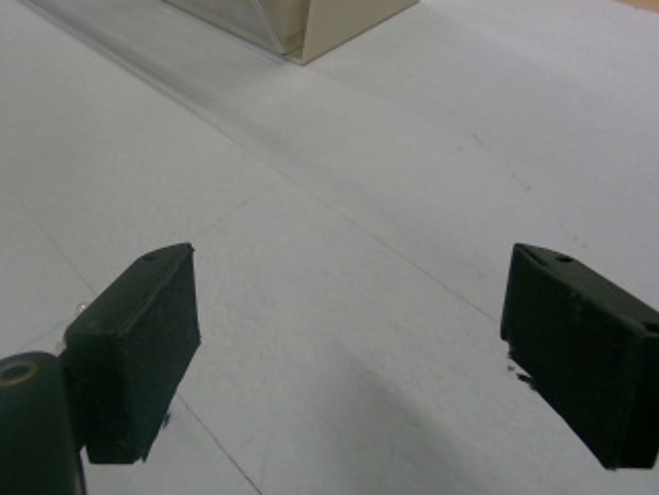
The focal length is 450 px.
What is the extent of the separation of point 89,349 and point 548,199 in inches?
7.88

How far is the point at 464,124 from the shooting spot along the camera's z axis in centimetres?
23.9

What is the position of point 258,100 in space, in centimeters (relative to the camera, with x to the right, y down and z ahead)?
(-3.9, -8.1, 24.4)

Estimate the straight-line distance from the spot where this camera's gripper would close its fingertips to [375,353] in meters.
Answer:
0.053

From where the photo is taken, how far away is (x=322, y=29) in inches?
10.32

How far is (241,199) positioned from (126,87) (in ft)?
0.375

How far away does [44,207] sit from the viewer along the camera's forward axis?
0.189 meters

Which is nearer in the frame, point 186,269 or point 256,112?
point 186,269

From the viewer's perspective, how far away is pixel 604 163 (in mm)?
225

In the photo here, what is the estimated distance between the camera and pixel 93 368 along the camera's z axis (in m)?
0.064

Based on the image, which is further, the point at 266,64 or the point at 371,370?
the point at 266,64

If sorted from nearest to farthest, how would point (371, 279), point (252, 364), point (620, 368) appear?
point (620, 368)
point (252, 364)
point (371, 279)

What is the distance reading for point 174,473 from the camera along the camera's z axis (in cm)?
12.7

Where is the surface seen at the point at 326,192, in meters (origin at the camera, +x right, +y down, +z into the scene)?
(-0.002, -0.025, 0.202)

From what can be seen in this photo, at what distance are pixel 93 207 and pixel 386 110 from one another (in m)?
0.154

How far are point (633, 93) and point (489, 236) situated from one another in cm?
15.6

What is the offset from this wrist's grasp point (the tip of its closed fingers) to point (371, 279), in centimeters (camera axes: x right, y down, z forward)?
(1.2, 0.6, 6.1)

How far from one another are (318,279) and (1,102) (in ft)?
0.688

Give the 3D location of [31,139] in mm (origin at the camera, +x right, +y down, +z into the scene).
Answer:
(-150, -55, 218)

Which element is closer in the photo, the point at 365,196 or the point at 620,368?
the point at 620,368

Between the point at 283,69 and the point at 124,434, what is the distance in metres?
0.239

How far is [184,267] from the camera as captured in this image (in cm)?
8.9

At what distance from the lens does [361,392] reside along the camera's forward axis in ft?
0.477

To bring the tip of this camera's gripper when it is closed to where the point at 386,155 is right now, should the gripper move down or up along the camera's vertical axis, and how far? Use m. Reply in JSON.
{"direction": "up", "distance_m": 0.051}

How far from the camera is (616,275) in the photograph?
7.20 inches

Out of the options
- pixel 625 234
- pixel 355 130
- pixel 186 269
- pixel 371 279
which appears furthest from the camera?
pixel 355 130

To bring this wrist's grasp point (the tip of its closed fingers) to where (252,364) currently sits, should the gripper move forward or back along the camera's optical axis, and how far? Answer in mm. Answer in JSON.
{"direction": "forward", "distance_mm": 37}
